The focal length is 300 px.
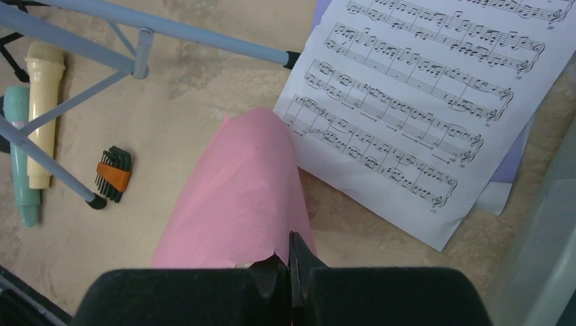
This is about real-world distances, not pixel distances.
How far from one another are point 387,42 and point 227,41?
0.503ft

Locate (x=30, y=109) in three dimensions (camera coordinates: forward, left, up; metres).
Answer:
(0.472, 0.426, 0.092)

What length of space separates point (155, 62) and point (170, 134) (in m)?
0.110

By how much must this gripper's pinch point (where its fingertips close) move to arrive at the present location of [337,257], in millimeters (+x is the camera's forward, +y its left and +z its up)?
(153, -47, -56)

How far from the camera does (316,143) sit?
0.974 ft

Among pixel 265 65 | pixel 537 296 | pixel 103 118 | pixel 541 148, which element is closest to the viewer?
pixel 537 296

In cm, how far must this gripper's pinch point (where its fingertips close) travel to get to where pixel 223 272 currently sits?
11.6

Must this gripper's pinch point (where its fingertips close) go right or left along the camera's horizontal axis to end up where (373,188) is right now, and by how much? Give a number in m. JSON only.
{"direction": "right", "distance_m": 0.079}

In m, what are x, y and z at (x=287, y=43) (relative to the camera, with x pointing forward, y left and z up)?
(0.333, 0.006, 0.140)

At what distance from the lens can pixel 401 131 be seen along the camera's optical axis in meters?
0.277

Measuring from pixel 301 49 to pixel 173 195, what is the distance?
0.245 m

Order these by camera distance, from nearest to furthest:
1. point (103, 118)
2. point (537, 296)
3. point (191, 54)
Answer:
point (537, 296), point (191, 54), point (103, 118)

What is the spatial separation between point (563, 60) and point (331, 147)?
197 mm

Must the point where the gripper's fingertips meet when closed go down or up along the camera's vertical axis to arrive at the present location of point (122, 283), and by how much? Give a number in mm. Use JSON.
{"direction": "up", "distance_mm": 23}

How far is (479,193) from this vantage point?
24.9 centimetres

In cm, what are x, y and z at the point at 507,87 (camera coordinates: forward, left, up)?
(24.6, -18.1, 6.6)

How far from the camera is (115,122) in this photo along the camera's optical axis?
0.440m

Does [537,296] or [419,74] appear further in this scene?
[419,74]

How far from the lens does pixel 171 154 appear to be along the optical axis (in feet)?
1.290

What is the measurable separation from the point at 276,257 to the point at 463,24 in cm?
27.5

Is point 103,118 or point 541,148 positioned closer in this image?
point 541,148

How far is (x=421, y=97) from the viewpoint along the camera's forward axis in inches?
10.71

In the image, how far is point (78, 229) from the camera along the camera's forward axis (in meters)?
0.463

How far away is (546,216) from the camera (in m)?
0.148

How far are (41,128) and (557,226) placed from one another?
2.082 feet

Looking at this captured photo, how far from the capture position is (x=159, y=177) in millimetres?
400

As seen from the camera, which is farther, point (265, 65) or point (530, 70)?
point (265, 65)
